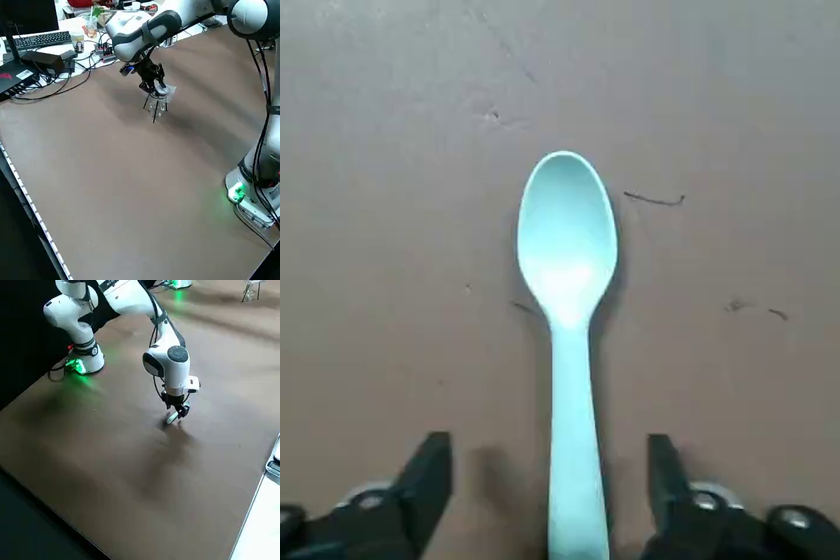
In the image, to point at the small pale spoon at [568, 255], up or down for the end effector?
[A] down [B] up
Answer: B
How far should the hand move laterally to line up with the small pale spoon at [568, 255] in cm?
Answer: Right 0.5 centimetres
How far off is the small pale spoon at [568, 255] from whoever took this picture?
[A] 24.3 centimetres [B] 15.2 centimetres
Answer: B
